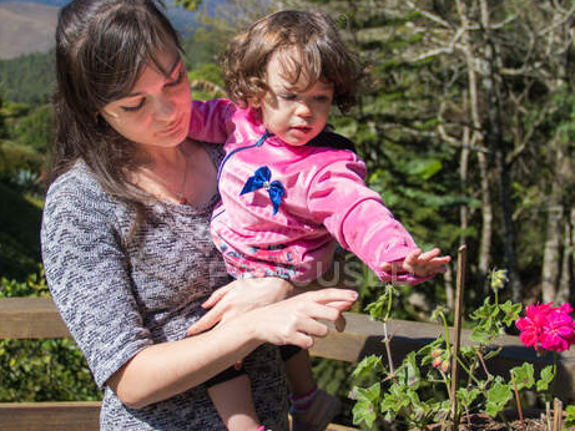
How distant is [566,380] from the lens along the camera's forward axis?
1416 millimetres

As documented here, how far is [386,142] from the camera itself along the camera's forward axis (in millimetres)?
5794

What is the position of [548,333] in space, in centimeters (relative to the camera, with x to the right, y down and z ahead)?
(43, 20, 107)

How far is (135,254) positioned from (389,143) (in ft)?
15.7

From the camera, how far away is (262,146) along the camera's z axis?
138 centimetres

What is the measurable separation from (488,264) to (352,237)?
21.7ft

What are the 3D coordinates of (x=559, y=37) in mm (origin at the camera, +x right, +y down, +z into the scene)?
(3140, -2053, 7315)

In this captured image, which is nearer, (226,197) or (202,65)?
(226,197)

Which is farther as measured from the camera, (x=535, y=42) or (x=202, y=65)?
(x=202, y=65)

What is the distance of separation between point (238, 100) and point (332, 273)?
0.44m

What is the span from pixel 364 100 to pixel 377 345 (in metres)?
4.82

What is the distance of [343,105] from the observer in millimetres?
1446

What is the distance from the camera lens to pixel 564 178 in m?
7.67

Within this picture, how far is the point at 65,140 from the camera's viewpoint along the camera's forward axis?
1.30 m

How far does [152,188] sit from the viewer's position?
1309 millimetres

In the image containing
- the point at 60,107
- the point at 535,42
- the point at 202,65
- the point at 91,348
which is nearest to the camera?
the point at 91,348

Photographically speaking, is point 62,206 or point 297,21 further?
point 297,21

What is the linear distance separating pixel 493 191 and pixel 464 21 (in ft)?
7.37

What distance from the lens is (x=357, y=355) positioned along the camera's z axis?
1.66 metres

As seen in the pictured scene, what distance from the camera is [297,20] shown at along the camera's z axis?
1.38 m

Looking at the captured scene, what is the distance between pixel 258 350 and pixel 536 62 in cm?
660

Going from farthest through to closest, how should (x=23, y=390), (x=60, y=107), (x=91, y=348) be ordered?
1. (x=23, y=390)
2. (x=60, y=107)
3. (x=91, y=348)

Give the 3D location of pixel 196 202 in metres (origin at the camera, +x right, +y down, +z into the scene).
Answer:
(-0.19, -0.03, 1.38)
